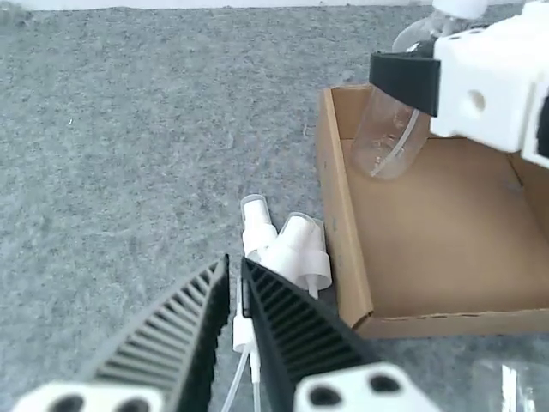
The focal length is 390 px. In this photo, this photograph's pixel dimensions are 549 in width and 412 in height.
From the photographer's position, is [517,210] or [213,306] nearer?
[213,306]

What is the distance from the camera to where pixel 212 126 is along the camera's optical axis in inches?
13.32

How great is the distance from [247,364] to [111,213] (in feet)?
0.48

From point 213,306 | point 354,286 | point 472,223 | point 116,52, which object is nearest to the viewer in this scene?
point 213,306

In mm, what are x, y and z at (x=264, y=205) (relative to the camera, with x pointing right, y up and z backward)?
(-7, 3, -288)

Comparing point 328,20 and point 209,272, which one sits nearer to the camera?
point 209,272

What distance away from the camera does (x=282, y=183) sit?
12.08 inches

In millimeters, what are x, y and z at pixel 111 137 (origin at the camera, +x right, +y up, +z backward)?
(-136, 60, -324)

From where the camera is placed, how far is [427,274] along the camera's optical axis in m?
0.27

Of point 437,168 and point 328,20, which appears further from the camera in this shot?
point 328,20

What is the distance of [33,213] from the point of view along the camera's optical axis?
0.28 metres

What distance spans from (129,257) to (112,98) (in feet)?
0.55

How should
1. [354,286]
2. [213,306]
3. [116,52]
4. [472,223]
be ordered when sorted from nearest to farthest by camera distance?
[213,306] → [354,286] → [472,223] → [116,52]

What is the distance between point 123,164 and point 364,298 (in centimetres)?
21.7

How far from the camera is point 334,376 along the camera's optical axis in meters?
0.08

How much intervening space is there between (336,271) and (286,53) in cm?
26.2

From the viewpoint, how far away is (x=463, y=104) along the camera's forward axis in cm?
16.3

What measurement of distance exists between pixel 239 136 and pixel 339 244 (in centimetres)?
14.7

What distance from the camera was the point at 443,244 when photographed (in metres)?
0.28

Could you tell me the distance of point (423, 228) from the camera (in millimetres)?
287

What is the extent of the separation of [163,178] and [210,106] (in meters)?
0.09

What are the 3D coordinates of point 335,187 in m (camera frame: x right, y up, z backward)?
(0.039, 0.014, -0.243)

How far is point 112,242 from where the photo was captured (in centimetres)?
26.8
